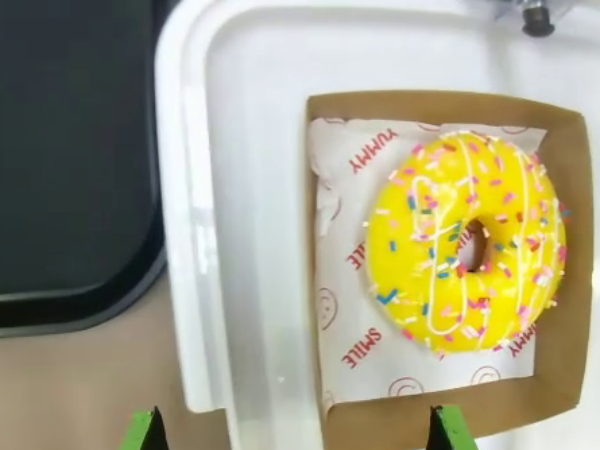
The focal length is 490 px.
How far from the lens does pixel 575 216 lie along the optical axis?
19.9 centimetres

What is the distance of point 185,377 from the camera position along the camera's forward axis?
18.2 centimetres

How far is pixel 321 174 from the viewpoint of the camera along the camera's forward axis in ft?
0.65

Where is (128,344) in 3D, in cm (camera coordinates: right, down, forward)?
(-7.7, 5.2, 20.3)

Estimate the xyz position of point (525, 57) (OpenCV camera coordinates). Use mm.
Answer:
(114, -88, 222)

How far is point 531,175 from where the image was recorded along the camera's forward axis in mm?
183

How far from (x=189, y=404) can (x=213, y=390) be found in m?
0.01

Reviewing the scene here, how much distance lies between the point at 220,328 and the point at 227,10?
0.415 feet

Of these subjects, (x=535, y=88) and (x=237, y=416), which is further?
(x=535, y=88)

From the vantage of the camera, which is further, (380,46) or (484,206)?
(380,46)

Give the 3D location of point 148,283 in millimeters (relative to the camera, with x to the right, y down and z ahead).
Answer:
(-61, 23, 191)

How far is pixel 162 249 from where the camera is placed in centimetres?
19.1

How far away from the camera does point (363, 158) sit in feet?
0.68

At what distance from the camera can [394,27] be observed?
20.3 cm

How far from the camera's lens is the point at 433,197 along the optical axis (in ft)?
0.58

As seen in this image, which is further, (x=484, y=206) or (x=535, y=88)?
(x=535, y=88)

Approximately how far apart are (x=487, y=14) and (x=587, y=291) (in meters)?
0.14

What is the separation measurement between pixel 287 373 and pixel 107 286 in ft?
0.29

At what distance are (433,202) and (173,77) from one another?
11.0 centimetres

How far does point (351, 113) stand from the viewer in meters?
0.20

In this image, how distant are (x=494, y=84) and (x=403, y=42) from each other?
0.05m
